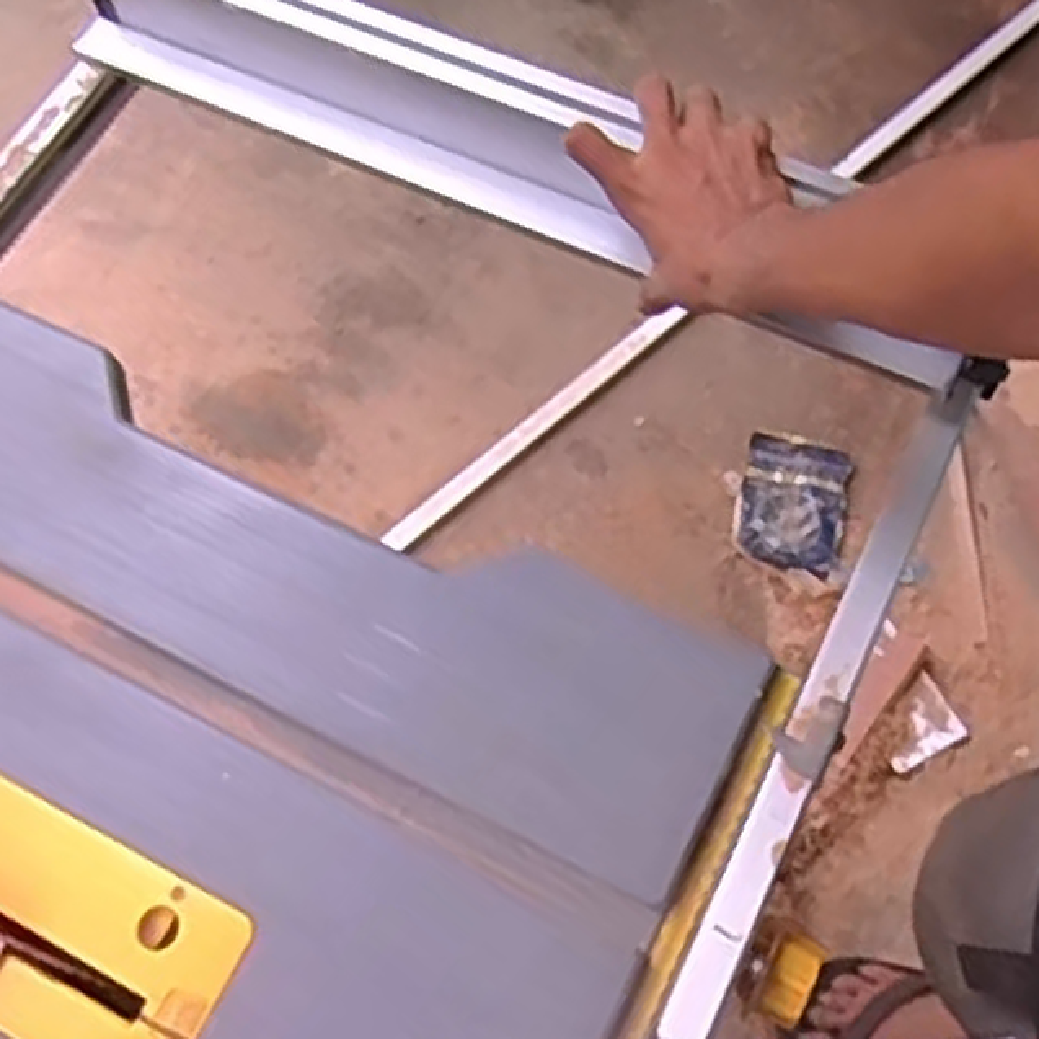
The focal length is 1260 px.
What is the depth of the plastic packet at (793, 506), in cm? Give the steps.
Endpoints: (805, 441), (779, 570)
Real size ≈ 17.2 cm
Apparent size = √((805 - 779)² + (570 - 441)²) = 132 px
Depth = focal length × real size / apparent size = 1260 × 17.2 / 132 = 164.2 cm
